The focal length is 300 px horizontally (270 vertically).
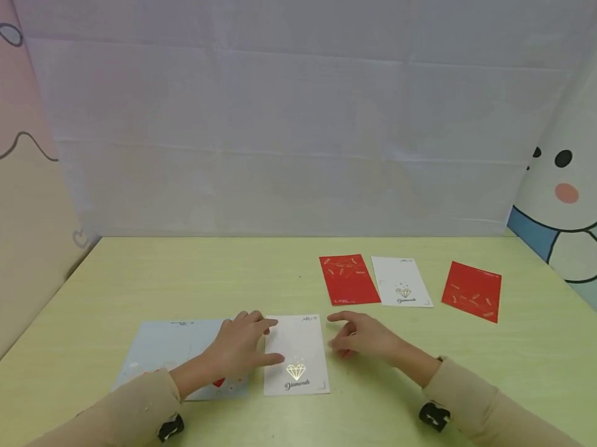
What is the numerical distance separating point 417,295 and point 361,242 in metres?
0.18

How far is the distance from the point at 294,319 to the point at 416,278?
0.27 meters

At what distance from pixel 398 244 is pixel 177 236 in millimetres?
503

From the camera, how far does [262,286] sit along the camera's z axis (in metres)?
0.58

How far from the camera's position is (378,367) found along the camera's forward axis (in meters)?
0.43

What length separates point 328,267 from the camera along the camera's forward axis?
62.0 cm

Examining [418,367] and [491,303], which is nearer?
[418,367]

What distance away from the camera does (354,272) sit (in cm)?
61.2

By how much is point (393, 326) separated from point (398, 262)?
17.8 centimetres

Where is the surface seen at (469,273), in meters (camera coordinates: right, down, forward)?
(0.351, 0.115, 0.614)

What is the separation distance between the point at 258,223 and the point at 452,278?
0.42 meters

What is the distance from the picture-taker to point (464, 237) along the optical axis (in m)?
0.71

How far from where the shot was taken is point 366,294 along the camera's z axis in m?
0.56

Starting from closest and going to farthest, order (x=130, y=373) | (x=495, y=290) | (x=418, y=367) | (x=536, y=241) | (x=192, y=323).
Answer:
(x=418, y=367)
(x=130, y=373)
(x=192, y=323)
(x=495, y=290)
(x=536, y=241)

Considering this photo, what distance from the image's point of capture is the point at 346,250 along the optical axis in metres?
0.66

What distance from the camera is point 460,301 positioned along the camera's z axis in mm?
554

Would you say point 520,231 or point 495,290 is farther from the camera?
point 520,231

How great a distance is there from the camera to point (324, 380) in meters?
0.43

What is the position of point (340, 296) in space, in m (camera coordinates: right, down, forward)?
(0.078, 0.152, 0.560)

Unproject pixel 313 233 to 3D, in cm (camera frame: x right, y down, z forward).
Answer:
(3.3, 2.7, 68.1)

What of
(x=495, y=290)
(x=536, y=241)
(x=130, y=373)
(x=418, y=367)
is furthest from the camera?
(x=536, y=241)

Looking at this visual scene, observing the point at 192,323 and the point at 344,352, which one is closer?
the point at 344,352

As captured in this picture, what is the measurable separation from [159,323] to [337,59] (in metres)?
0.58
